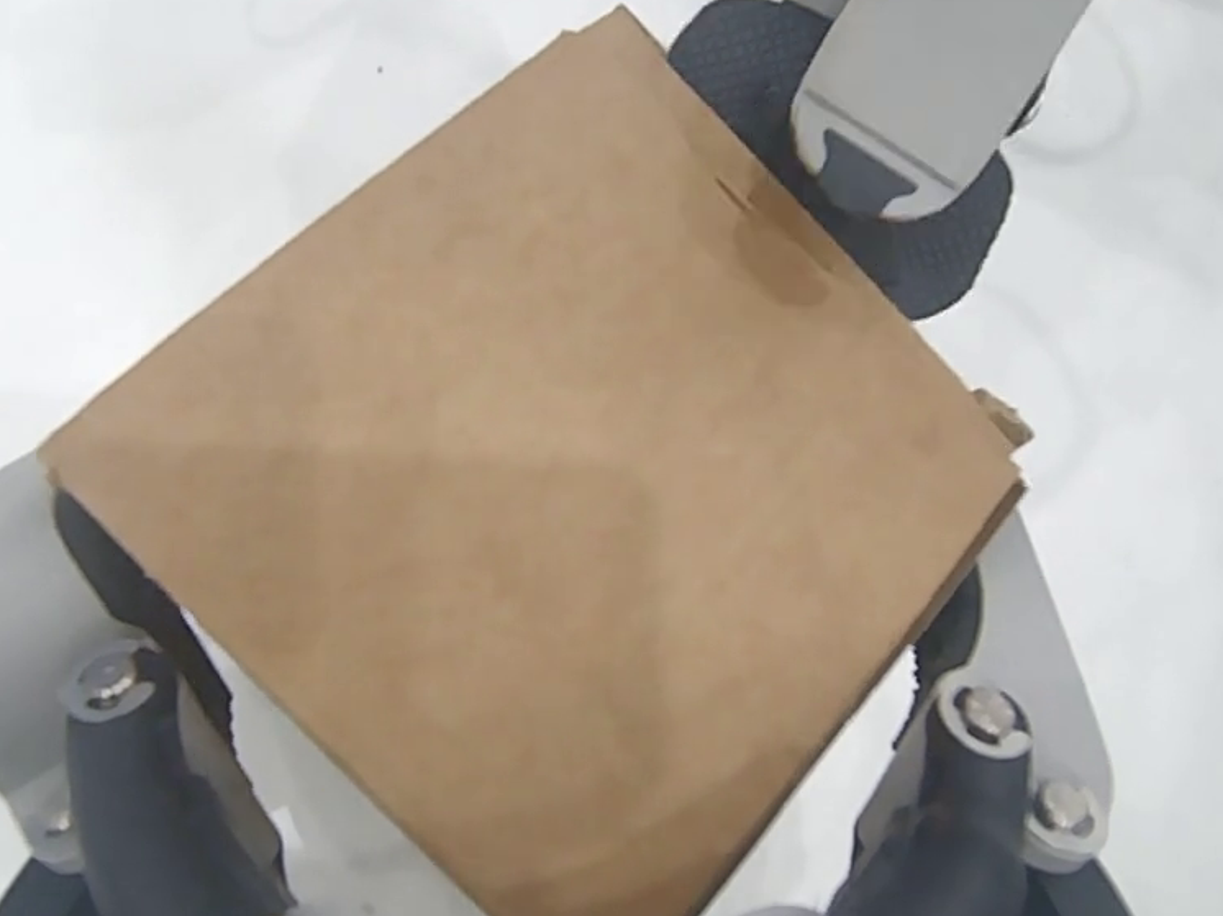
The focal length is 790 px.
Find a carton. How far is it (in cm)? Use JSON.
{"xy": [530, 503], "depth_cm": 8.5}
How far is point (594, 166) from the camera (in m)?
0.099
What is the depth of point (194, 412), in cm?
8.1
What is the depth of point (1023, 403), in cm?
20.1
